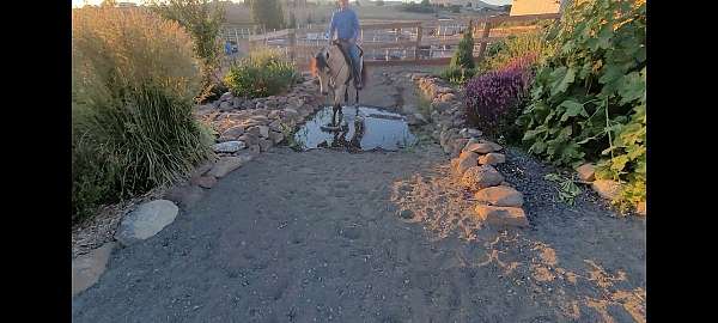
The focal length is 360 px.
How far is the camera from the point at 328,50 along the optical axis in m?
5.90

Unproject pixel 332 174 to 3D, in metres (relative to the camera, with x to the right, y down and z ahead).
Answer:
(-0.29, 0.14, 3.91)

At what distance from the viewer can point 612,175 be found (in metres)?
3.04

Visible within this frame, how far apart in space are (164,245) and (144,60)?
161 cm

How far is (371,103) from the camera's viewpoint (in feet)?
25.0

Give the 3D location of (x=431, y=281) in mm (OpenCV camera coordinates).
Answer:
(448, 744, 2217)

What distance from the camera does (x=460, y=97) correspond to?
644 centimetres

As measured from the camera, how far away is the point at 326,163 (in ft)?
14.0

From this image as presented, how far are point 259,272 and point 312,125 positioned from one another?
4.05m

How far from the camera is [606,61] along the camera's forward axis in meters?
3.41

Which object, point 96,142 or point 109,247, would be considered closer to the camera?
point 109,247

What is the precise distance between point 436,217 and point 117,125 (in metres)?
2.79

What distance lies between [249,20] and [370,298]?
2488 centimetres

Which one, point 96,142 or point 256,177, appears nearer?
point 96,142

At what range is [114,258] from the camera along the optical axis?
243 cm

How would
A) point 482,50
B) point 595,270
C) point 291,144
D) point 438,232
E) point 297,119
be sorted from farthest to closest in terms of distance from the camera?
point 482,50 → point 297,119 → point 291,144 → point 438,232 → point 595,270

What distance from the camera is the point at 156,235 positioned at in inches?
105

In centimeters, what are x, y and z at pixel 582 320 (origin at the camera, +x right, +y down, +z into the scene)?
(119, 84, 190)

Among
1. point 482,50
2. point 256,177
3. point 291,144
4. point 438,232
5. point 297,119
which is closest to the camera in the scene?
point 438,232

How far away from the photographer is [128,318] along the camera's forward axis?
77.6 inches

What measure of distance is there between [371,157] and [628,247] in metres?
2.77

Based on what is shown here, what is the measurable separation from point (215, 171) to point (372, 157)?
1.88 metres

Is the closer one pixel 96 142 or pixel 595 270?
pixel 595 270
